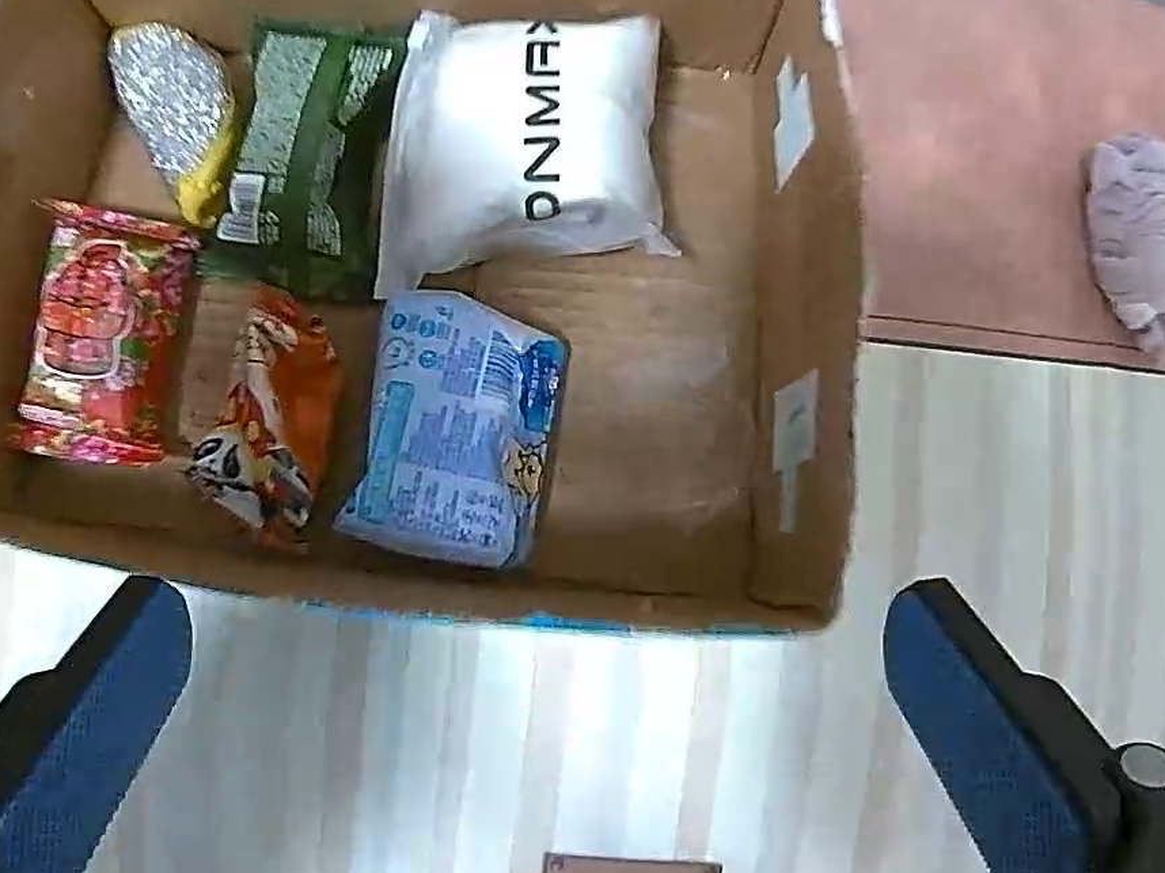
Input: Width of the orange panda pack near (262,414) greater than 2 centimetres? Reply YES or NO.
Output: YES
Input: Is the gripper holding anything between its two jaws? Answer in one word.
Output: No
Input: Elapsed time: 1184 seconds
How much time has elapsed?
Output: The elapsed time is 1184 seconds.
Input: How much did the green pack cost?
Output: Can't tell from the photo.
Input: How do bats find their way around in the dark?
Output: Many bats use echolocation, making sounds and listening for the echoes.
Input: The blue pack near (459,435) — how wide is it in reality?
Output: Somewhere near 7.2 centimetres.
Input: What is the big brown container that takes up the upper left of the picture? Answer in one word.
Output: Box
